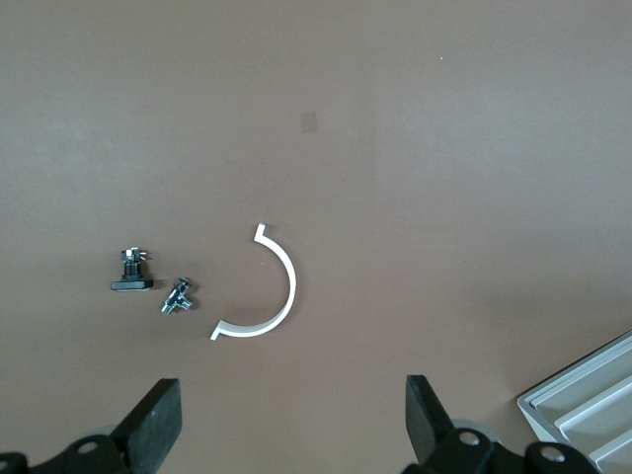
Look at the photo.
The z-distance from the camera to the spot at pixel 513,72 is 560 mm.
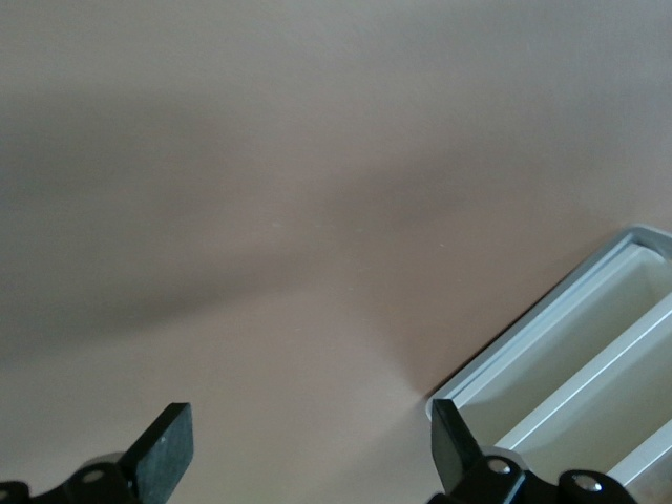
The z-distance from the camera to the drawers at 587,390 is 344 mm.
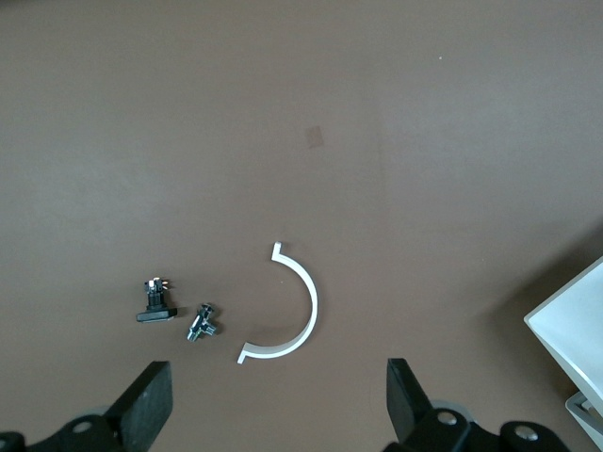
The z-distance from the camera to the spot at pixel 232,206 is 553 mm.
